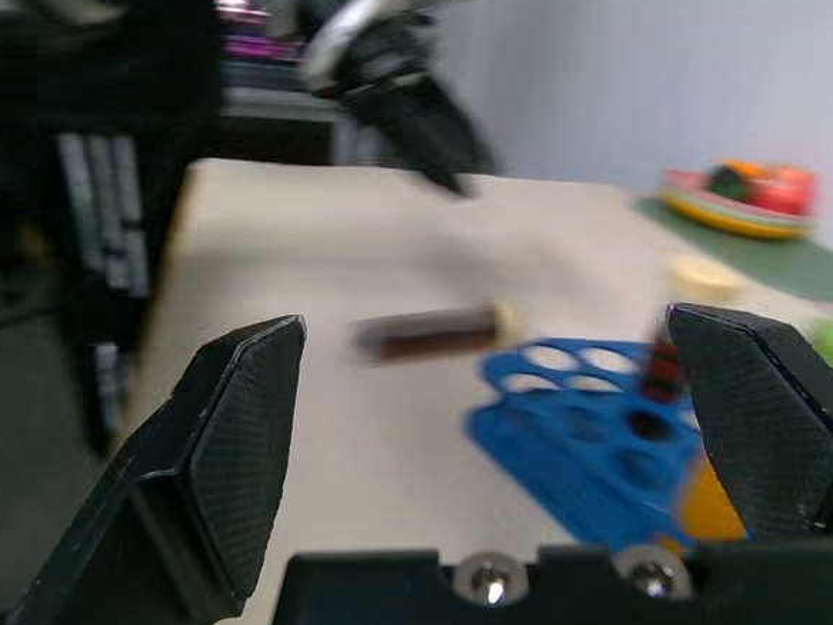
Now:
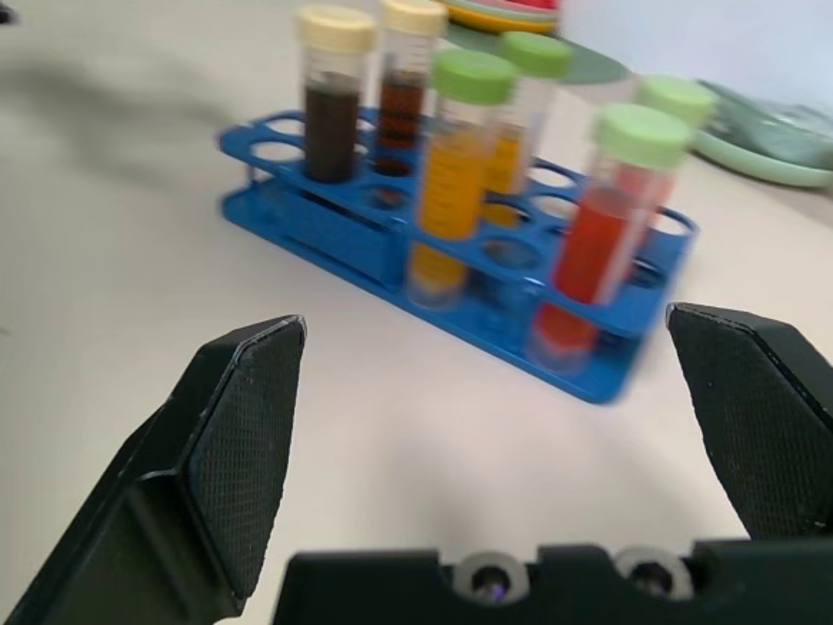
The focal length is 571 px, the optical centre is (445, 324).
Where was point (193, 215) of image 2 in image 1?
[434, 427]
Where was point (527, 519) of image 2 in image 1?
out of view
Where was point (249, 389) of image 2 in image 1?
on the gripper
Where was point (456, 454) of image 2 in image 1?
out of view
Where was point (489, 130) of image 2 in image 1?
hidden
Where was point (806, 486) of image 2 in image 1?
on the gripper
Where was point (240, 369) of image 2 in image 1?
on the gripper
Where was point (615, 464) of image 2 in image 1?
out of view
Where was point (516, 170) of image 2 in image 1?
hidden
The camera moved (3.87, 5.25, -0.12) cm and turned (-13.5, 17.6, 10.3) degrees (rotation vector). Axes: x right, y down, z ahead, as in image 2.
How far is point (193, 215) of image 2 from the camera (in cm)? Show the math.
In image 1: (434, 427)
Lens distortion: small
Corrected for the turn = (434, 427) rotated by (13.5, -17.6, -10.3) degrees = (261, 309)
Disparity in y = 309 - 215 = 94 px
Pixels from centre = 309 - 324 = -15 px
Depth = (focal length · move down - pixels from centre · move ahead) / disparity = (571 · 5.25 - (-15) · (-0.12)) / 94 = (2997.75 - 1.8) / 94 = 2995.95 / 94 = 31.9 cm
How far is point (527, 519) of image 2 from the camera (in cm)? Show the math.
In image 1: out of view, so can't triangulate
Depth ≈ 20.5 cm
